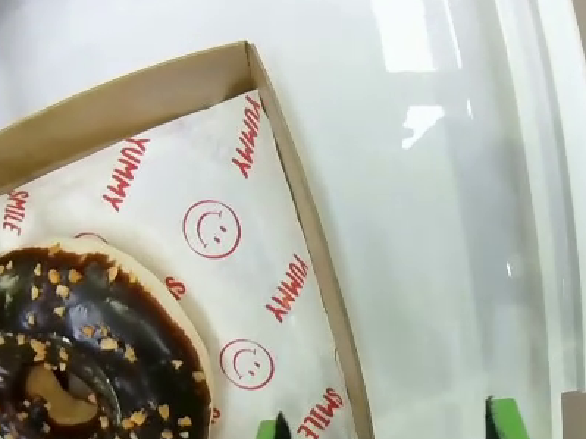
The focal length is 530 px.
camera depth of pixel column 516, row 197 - 14.6 cm
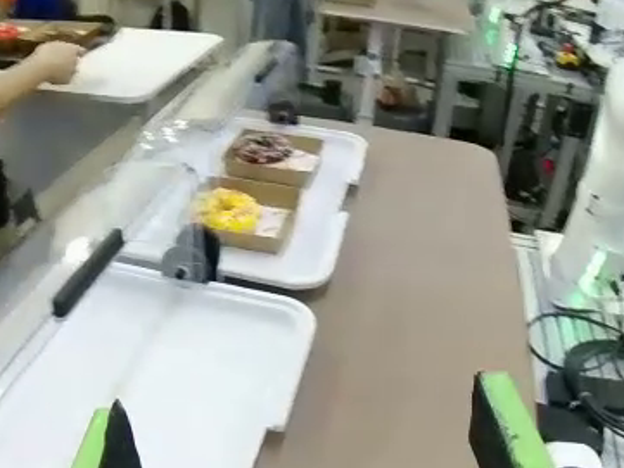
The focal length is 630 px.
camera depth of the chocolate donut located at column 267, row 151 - 94.5 cm
